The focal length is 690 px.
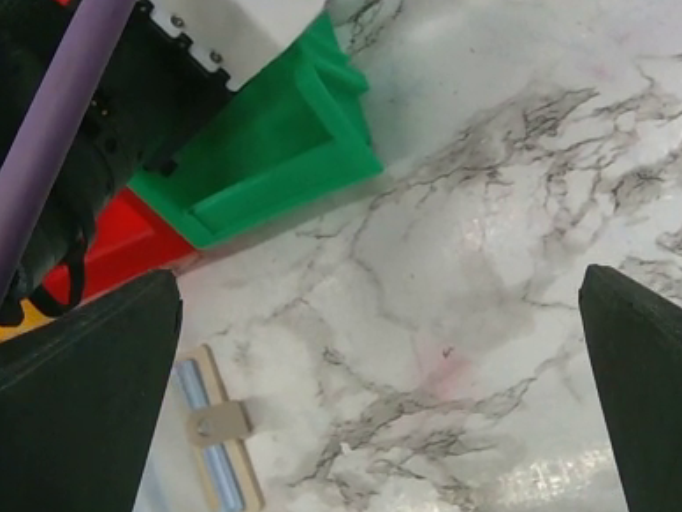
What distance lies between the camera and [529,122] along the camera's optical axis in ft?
1.130

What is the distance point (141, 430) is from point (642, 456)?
0.289 ft

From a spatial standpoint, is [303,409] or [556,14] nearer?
[556,14]

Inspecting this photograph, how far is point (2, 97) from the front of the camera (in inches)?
7.59

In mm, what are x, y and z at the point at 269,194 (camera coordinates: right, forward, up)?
(-37, 370, 33)

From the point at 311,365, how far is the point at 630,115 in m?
0.221

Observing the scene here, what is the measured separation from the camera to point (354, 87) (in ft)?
1.195

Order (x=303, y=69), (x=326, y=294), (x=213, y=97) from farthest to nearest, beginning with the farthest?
(x=326, y=294)
(x=303, y=69)
(x=213, y=97)

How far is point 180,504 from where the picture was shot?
1.445ft

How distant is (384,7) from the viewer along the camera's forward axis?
38.1 cm

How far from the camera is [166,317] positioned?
5.71 inches

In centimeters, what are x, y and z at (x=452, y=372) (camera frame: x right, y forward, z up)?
(5.9, 36.7, -6.1)

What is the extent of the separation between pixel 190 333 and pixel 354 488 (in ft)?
0.454

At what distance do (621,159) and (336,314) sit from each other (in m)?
0.176

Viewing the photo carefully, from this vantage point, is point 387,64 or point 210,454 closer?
point 387,64

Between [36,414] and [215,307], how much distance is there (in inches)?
13.45

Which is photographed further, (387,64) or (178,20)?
(387,64)

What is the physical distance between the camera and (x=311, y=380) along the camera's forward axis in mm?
406

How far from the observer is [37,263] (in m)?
0.233

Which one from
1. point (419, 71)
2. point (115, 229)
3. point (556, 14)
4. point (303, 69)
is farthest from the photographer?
point (115, 229)

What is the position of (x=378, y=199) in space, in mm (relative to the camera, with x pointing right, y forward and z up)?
(22, 385, 32)

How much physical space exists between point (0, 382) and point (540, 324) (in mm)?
291

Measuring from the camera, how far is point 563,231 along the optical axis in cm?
33.8
